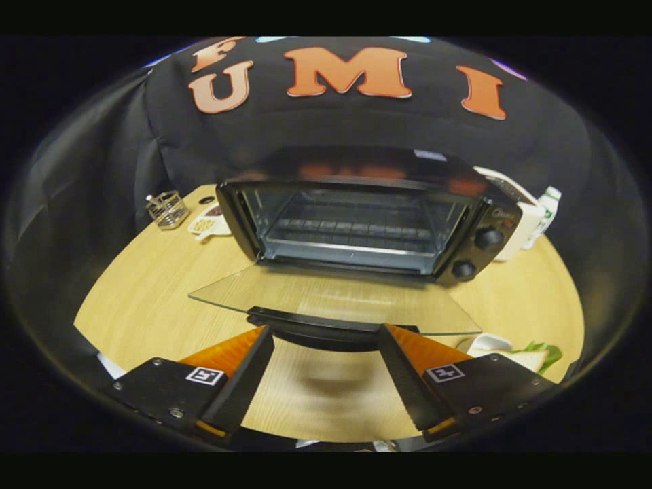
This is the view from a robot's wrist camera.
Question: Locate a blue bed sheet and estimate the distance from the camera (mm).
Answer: I don't see any blue bed sheet in this image.

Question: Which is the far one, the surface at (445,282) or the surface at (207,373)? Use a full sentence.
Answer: Of the pair the surface at (445,282) and the surface at (207,373), the one farther out is the surface at (445,282).

